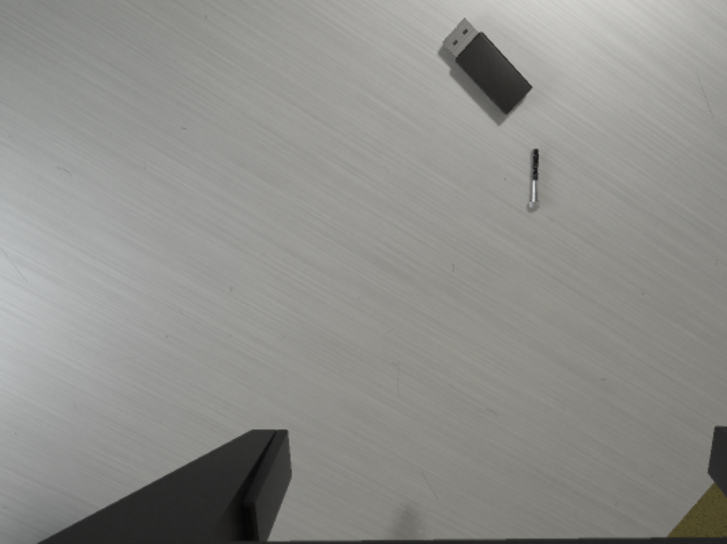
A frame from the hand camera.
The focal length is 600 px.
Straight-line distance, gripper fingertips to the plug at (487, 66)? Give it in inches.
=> 8.1in
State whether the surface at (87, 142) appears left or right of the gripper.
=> left
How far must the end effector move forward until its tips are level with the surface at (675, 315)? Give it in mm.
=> 201mm
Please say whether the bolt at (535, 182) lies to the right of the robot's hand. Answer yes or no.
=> yes
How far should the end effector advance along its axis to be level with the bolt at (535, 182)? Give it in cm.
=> 19.7cm
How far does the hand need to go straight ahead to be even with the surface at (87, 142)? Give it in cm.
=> 20.2cm
